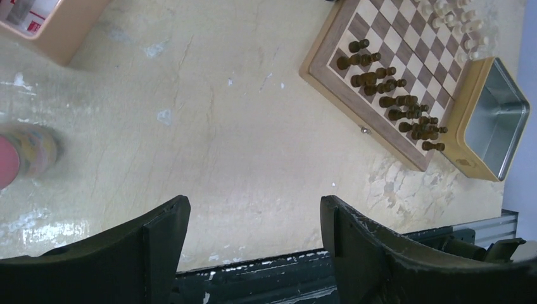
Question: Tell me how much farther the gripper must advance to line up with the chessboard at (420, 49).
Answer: 33.6 centimeters

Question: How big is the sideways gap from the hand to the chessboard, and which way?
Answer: Right 24.5 centimeters

